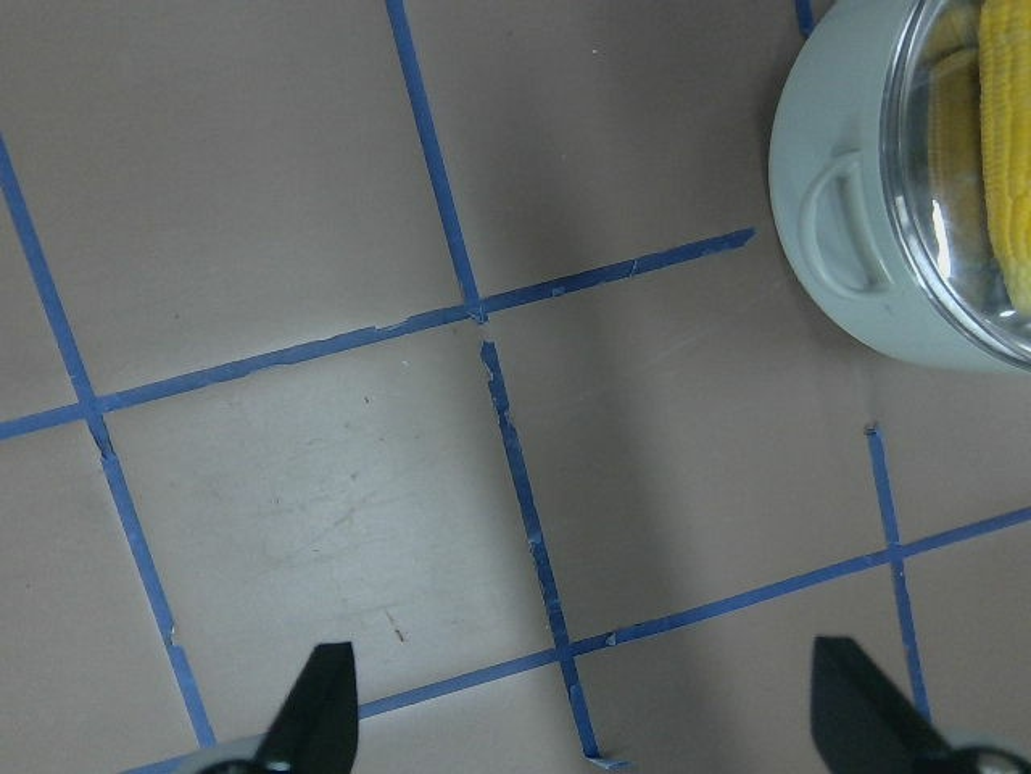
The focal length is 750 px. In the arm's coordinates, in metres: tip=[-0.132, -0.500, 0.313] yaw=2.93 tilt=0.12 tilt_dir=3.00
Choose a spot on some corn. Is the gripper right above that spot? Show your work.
Corn: at (1004, 153)
Where the gripper would land: (486, 430)
Gap right in the picture ≈ 0.282 m
Gap up in the picture ≈ 0.154 m
Picture right, in the arm's axes = (cos(yaw), sin(yaw)) = (cos(2.93), sin(2.93)) = (-0.978, 0.210)
Picture up, in the arm's axes = (-sin(yaw), cos(yaw)) = (-0.210, -0.978)
Move = gap right * picture right + gap up * picture up = 0.282 * (-0.978, 0.210) + 0.154 * (-0.210, -0.978) = (-0.308, -0.091) m
New position = tip + move = (-0.132, -0.500) + (-0.308, -0.091) = (-0.440, -0.591) m
Distance to move = sqrt((-0.308)^2 + (-0.091)^2) = 0.321 m
Lined up (within 0.02 m)? 0.321 >= 0.02, so no
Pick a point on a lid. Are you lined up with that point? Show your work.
Lid: at (946, 144)
Where the gripper would land: (486, 430)
Gap right in the picture ≈ 0.275 m
Gap up in the picture ≈ 0.167 m
Picture right, in the arm's axes = (cos(yaw), sin(yaw)) = (cos(2.93), sin(2.93)) = (-0.978, 0.210)
Picture up, in the arm's axes = (-sin(yaw), cos(yaw)) = (-0.210, -0.978)
Move = gap right * picture right + gap up * picture up = 0.275 * (-0.978, 0.210) + 0.167 * (-0.210, -0.978) = (-0.304, -0.106) m
New position = tip + move = (-0.132, -0.500) + (-0.304, -0.106) = (-0.436, -0.606) m
Distance to move = sqrt((-0.304)^2 + (-0.106)^2) = 0.322 m
Lined up (within 0.02 m)? 0.322 >= 0.02, so no
